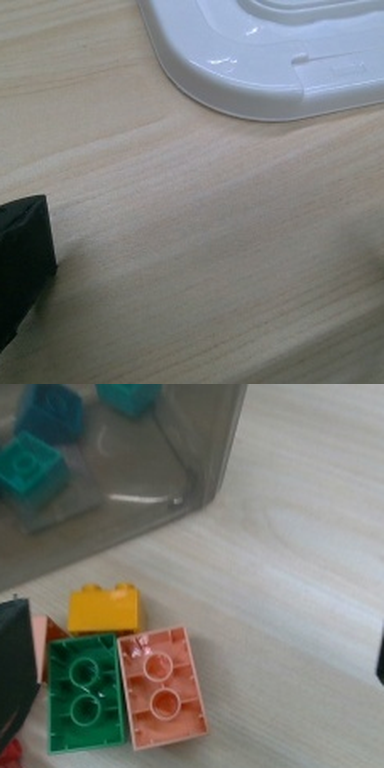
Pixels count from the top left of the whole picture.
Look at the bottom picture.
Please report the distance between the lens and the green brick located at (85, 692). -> 16.3 cm
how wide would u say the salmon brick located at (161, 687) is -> 3.1 cm
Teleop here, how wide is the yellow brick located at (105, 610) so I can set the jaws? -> 1.9 cm
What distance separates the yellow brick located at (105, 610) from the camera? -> 16.4 cm
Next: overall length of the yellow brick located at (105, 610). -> 3.2 cm
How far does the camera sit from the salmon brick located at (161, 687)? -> 16.1 cm
